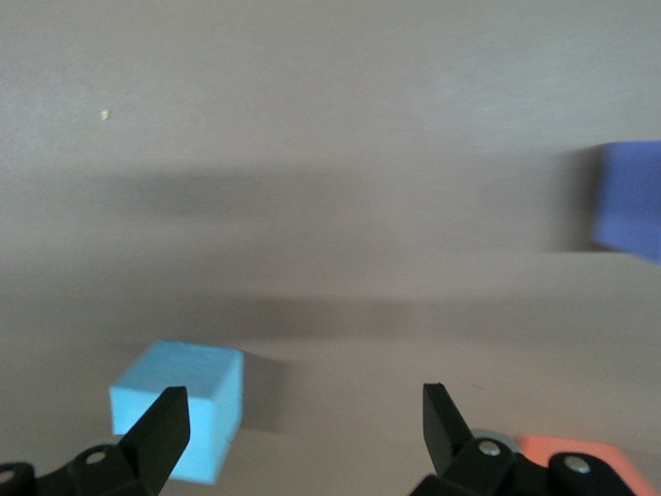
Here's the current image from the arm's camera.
Q: In standard image coordinates, where y grows downward, which of the orange block at (x=538, y=448) or the blue block at (x=627, y=219) has the smaller y value?
A: the blue block
Q: To bring the orange block at (x=538, y=448) within the gripper's grasp, should the gripper travel toward the camera image's left side?
A: no
Q: Would at least one of these be false in the camera view: 'the orange block at (x=538, y=448) is left of the gripper', 'the gripper is right of the orange block at (x=538, y=448)'?
A: yes
Q: Scanning the photo bottom row first and moving up, which gets encountered earlier, the blue block at (x=627, y=219) or the orange block at (x=538, y=448)?
A: the orange block
Q: Relative to the gripper in the camera image, which side does the blue block at (x=627, y=219) occupy, left or right?
A: right
